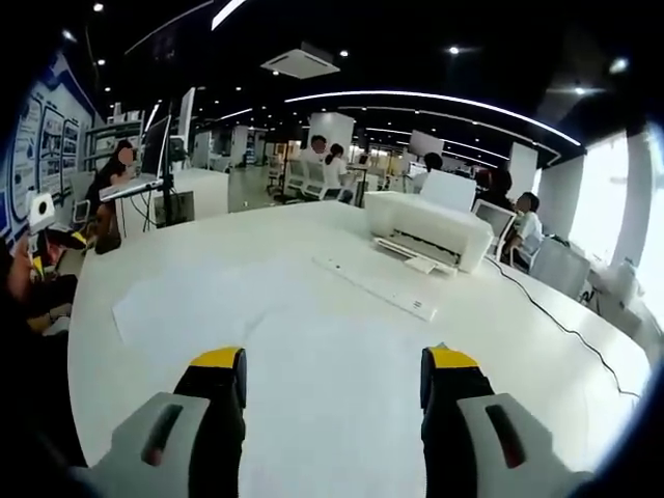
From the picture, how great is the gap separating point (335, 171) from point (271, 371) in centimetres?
304.5

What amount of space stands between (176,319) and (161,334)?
4.0cm

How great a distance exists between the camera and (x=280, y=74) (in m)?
3.025

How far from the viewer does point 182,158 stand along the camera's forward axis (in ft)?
7.464

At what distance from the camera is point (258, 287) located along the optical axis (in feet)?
1.249

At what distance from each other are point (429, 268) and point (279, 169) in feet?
14.953

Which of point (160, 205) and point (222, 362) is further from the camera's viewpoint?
point (160, 205)

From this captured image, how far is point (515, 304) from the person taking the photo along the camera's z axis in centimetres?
42.0

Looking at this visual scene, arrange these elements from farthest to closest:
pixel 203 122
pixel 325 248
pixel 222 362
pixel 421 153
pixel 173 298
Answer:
pixel 203 122
pixel 421 153
pixel 325 248
pixel 173 298
pixel 222 362

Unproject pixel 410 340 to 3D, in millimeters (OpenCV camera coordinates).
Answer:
(120, 138, 306)

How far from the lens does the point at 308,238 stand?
0.633 meters

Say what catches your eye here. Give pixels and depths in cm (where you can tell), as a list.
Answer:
- cable (560,327)
- printer (430,230): 62.2 cm
- long white strip (378,288): 43.4 cm
- papers (259,311): 32.4 cm
- table (550,363)

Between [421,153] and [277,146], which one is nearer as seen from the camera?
[421,153]

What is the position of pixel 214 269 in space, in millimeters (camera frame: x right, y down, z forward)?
(-248, 35, 409)

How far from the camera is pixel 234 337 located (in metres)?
0.265

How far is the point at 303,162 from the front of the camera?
10.428ft

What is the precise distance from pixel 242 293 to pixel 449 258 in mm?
576

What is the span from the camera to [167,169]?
630mm
